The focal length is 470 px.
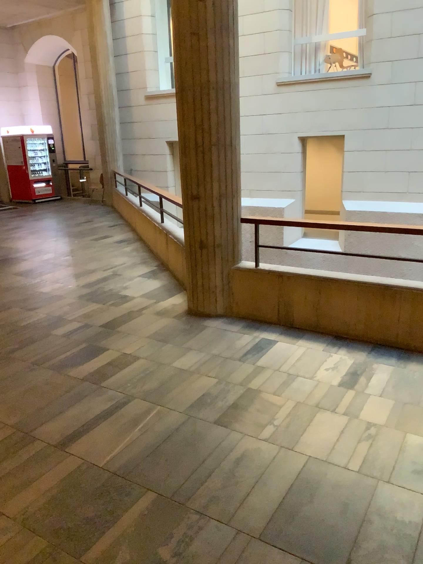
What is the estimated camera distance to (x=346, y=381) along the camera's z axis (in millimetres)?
3133

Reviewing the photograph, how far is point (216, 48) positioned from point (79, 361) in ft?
8.71

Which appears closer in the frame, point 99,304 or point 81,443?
point 81,443

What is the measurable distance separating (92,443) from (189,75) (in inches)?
112

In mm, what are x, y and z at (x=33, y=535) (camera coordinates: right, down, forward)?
(-757, 1107, 1996)

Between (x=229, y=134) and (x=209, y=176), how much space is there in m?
0.39

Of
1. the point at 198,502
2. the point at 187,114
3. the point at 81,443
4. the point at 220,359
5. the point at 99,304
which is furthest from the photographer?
the point at 99,304

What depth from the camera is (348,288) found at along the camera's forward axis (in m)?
3.75

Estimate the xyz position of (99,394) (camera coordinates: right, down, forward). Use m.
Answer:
(-0.73, 0.78, 3.09)

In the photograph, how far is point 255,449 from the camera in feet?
8.18

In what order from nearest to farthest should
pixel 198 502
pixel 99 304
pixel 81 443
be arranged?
pixel 198 502, pixel 81 443, pixel 99 304

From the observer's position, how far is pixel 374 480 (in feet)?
7.36

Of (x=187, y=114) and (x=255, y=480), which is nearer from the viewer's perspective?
(x=255, y=480)

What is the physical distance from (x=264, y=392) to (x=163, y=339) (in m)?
1.16

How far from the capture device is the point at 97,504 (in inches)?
84.8

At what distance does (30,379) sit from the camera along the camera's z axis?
3.33m

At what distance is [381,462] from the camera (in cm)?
236

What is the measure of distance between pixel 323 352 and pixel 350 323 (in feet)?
1.25

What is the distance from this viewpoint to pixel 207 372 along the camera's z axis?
334 centimetres

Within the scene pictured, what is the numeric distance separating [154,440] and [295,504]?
856 mm

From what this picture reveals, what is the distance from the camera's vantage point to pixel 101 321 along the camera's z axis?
4312 mm

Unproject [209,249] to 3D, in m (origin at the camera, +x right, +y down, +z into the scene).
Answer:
(-0.01, -0.24, 4.15)
